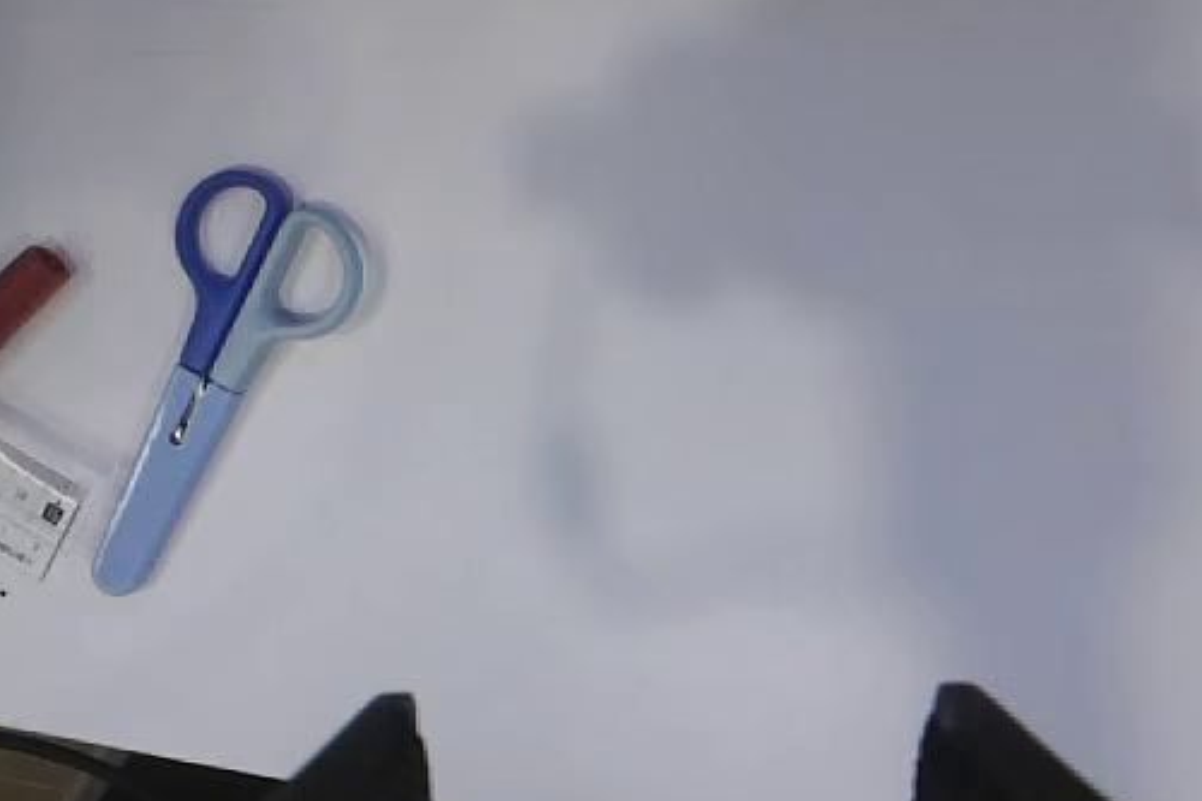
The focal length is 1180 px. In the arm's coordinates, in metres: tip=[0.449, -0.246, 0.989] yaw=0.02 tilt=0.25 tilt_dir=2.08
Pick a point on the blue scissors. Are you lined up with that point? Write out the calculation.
Blue scissors: at (241, 321)
Going straight down, the gripper lands at: (737, 420)
Error right in the image ≈ -0.131 m
Error up in the image ≈ 0.025 m
Image right, in the arm's axes = (cos(yaw), sin(yaw)) = (cos(0.02), sin(0.02)) = (1.000, 0.020)
Image up, in the arm's axes = (-sin(yaw), cos(yaw)) = (-0.020, 1.000)
Move = error right × image right + error up × image up = -0.131 × (1.000, 0.020) + 0.025 × (-0.020, 1.000) = (-0.132, 0.022) m
Goal = tip + move = (0.449, -0.246) + (-0.132, 0.022) = (0.317, -0.224) m
Length of the move = √((-0.132)² + 0.022²) = 0.134 m
Lined up (within 0.02 m)? 0.134 ≥ 0.02, so no
